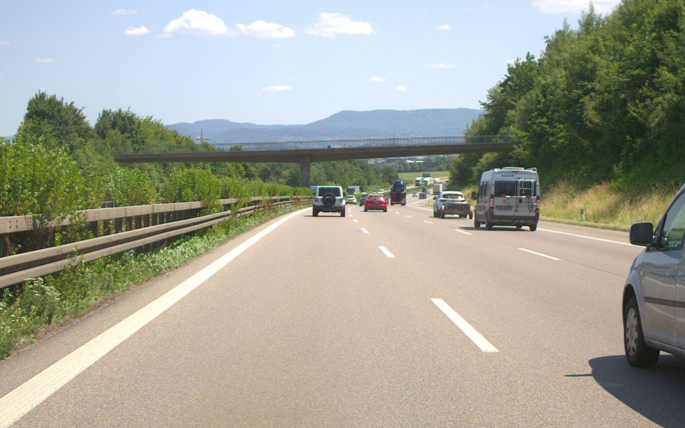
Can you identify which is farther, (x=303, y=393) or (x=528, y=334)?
(x=528, y=334)

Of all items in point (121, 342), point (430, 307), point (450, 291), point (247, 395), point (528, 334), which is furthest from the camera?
point (450, 291)

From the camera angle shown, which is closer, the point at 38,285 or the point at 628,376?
the point at 628,376

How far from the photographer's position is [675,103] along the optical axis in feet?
259

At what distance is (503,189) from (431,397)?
1717 inches

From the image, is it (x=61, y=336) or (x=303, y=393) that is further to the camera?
(x=61, y=336)

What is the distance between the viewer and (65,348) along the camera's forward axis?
40.6 feet

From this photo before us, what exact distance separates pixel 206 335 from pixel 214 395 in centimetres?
394

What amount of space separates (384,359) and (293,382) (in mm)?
1677

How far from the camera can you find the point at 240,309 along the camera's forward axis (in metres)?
16.5

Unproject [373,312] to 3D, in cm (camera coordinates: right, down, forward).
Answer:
(38, 120, 1648)

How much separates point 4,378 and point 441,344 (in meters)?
4.49

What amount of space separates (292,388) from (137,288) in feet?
30.3

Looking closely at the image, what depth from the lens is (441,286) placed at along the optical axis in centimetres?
2106

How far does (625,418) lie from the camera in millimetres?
9058

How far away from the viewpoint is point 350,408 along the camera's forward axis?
924 centimetres

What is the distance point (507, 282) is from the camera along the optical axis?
22189 millimetres

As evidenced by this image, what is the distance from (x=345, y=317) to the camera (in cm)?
1570

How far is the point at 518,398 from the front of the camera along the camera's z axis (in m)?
9.85

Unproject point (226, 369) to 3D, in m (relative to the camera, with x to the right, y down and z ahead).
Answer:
(-0.95, 1.28, 11.17)

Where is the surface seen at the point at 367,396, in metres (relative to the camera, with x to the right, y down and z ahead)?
(0.18, 1.32, 9.89)

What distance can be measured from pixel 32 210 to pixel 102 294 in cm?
162

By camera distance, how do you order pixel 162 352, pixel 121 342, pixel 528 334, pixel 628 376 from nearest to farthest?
pixel 628 376
pixel 162 352
pixel 121 342
pixel 528 334
